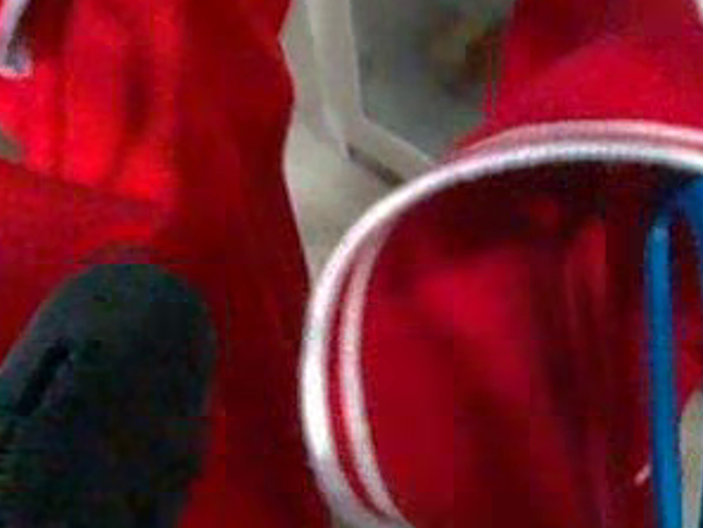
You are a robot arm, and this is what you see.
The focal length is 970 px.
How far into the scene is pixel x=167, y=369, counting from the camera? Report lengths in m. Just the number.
0.09
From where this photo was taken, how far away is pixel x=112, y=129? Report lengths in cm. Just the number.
26
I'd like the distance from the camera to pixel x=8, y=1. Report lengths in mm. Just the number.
265
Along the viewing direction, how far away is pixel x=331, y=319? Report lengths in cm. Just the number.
15
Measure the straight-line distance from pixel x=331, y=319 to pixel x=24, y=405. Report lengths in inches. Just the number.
3
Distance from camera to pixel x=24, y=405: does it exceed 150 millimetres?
no
